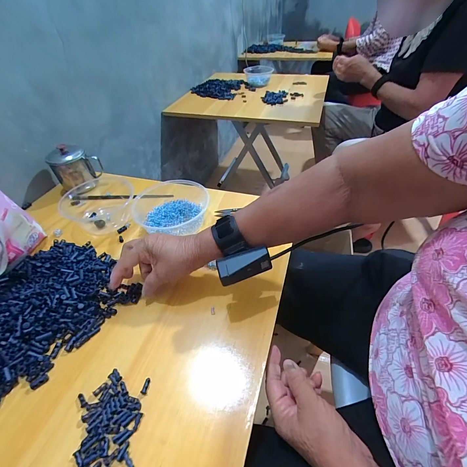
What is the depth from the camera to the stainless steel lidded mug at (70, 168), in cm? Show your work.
Opposite edges: (60, 144), (85, 182)
Real span across the view ~ 10.4 cm
Span in the image = sqrt((85 - 60)**2 + (182 - 144)**2) = 45 px
Focal length ~ 250 px
Distance from the camera = focal length * real span / span in the image = 250 * 10.4 / 45 = 57.8 cm
